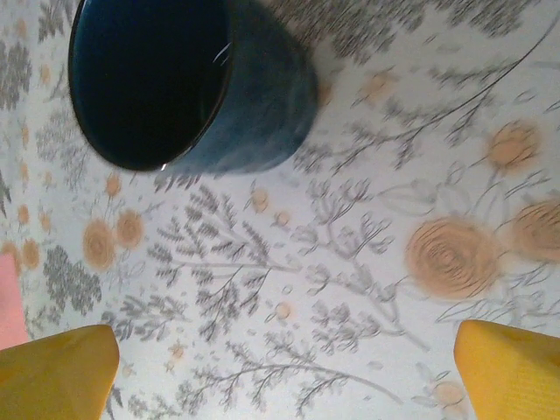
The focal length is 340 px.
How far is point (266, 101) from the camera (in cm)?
13.4
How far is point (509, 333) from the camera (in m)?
0.080
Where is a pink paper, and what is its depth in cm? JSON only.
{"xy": [10, 284], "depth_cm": 34.9}
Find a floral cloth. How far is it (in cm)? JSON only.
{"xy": [306, 289], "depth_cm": 19.5}
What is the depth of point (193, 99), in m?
0.200
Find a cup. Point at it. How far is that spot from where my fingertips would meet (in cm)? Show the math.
Where the fingertips would meet: pixel (286, 339), depth ≈ 9.3 cm
Cup: pixel (187, 87), depth ≈ 19.5 cm
Forward = object depth - fingertip depth = 19.5 - 9.3 = 10.2 cm
Right of the fingertips ≈ -5.5 cm
Down from the fingertips ≈ -10.6 cm
Total distance = sqrt(forward^2 + right^2 + down^2) = sqrt(10.2^2 + (-5.5)^2 + (-10.6)^2) = 15.7 cm
